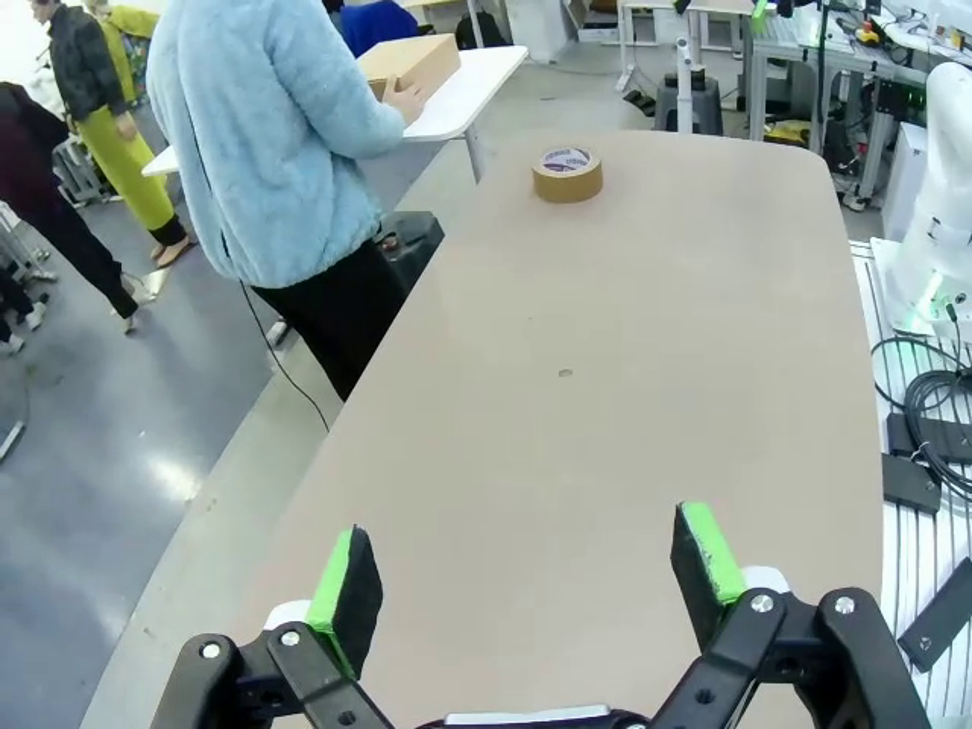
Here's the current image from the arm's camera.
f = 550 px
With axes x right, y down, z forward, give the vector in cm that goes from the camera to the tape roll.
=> (12.8, -29.4, 78.1)
